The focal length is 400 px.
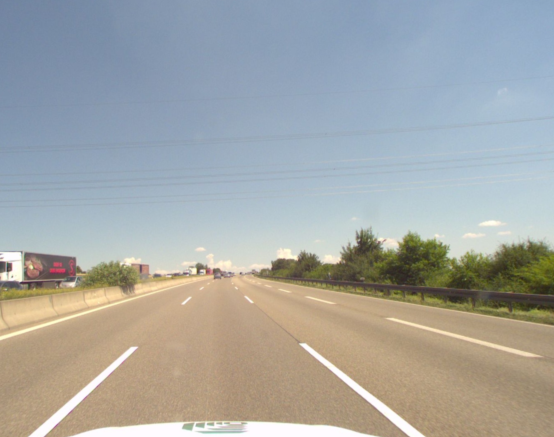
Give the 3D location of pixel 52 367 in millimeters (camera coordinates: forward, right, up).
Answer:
(5763, -3628, -2365)

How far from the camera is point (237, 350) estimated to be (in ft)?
25.0

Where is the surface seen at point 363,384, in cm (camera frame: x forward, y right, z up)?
(546, 113, -222)

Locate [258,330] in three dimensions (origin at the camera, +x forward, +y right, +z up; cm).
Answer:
(1029, -54, -290)

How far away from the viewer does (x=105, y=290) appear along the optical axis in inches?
796

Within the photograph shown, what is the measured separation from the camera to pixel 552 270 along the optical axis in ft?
59.5

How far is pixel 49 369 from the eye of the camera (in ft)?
18.7

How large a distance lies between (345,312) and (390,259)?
17.3 meters

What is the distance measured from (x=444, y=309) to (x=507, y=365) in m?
10.3

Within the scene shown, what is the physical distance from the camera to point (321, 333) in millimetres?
9996

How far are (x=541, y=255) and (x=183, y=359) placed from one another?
1970cm

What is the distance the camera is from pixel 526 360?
724cm

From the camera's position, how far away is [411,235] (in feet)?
103

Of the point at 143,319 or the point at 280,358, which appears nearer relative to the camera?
the point at 280,358

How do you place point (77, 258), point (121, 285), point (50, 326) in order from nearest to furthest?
point (50, 326)
point (121, 285)
point (77, 258)

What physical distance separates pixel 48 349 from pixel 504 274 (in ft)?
67.9

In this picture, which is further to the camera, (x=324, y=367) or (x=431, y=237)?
(x=431, y=237)

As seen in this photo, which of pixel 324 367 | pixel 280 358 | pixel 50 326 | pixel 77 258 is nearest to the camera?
pixel 324 367

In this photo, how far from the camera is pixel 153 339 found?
28.6ft

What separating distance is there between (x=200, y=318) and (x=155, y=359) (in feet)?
21.7

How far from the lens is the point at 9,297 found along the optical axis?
11.0m

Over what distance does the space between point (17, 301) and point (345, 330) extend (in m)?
9.60
